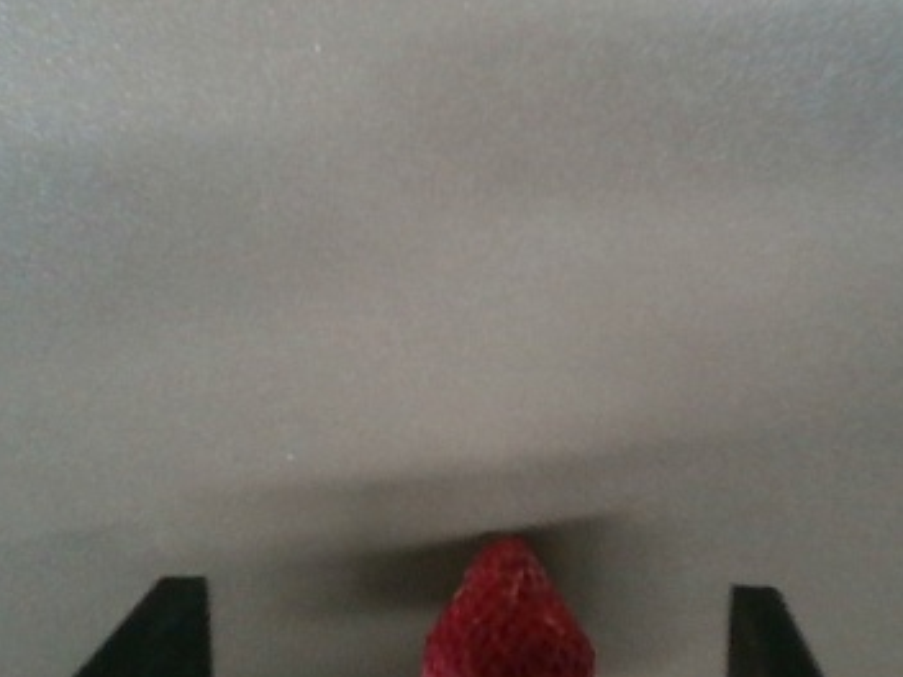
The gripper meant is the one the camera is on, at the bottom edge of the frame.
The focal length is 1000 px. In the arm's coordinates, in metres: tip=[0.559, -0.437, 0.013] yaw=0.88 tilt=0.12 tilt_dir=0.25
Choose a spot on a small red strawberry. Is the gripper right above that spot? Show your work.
Small red strawberry: at (511, 657)
Spot straight below the gripper: (468, 650)
Offset right in the image ≈ 0.006 m
Offset up in the image ≈ 0.000 m
Image right, in the arm's axes = (cos(yaw), sin(yaw)) = (cos(0.88), sin(0.88)) = (0.637, 0.771)
Image up, in the arm's axes = (-sin(yaw), cos(yaw)) = (-0.771, 0.637)
Move = offset right × image right + offset up × image up = 0.006 × (0.637, 0.771) + 0.000 × (-0.771, 0.637) = (0.004, 0.005) m
New position = tip + move = (0.559, -0.437) + (0.004, 0.005) = (0.563, -0.432) m
Distance to move = √(0.004² + 0.005²) = 0.006 m
Lined up (within 0.02 m)? 0.006 < 0.02, so yes
